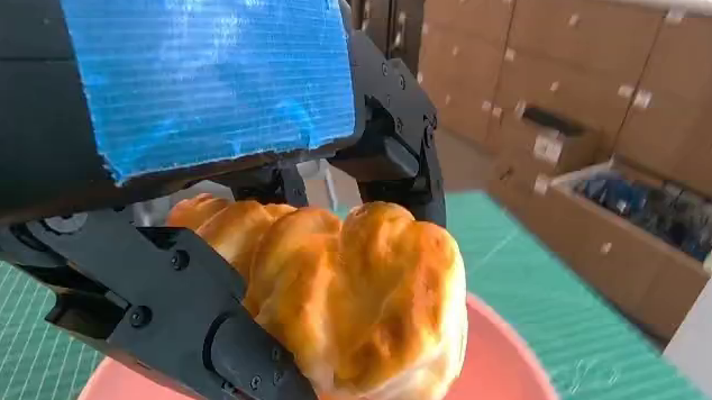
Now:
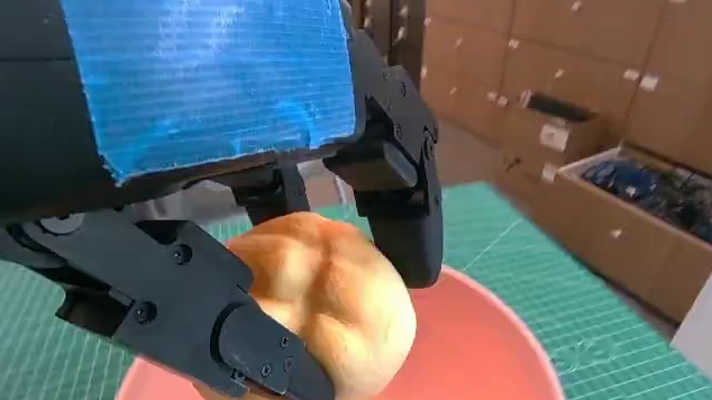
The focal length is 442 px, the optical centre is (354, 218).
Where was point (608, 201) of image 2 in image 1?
[598, 215]
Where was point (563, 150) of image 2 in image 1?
[555, 162]
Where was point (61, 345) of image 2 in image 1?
[27, 348]
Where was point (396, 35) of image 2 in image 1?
[394, 41]
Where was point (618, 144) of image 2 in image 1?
[610, 158]
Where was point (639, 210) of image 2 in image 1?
[629, 226]
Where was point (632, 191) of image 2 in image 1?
[623, 206]
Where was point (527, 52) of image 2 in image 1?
[523, 64]
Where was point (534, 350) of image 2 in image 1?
[540, 372]
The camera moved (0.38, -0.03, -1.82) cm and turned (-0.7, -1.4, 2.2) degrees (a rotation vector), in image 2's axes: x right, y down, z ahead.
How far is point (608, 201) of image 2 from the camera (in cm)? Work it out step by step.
In image 1: (598, 215)
Lens distortion: small
With the camera's turn undone = (598, 215) rotated by (0.7, 1.4, -2.2) degrees = (612, 200)
Shift in x = 612 − 608 = 4 px, too small to triangulate
Depth by eye ≈ 139.4 cm
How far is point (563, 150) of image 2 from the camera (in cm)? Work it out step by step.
In image 1: (555, 162)
Lens distortion: small
With the camera's turn undone = (555, 162) rotated by (0.7, 1.4, -2.2) degrees = (566, 148)
Shift in x = 566 − 563 = 3 px, too small to triangulate
Depth by eye ≈ 163.3 cm
